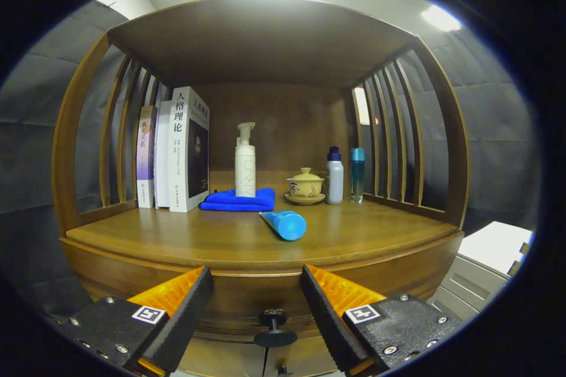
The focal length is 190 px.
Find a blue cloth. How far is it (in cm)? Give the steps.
Location: (223, 201)
Edges: (201, 203), (274, 199)
Span in the image = √((274 - 201)² + (203 - 199)²) = 73 px
Actual span ≈ 13.6 cm
Distance from the camera = focal length × actual span / span in the image = 190 × 13.6 / 73 = 35.4 cm
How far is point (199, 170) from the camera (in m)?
0.413
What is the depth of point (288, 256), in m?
0.162
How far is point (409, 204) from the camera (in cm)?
26.7
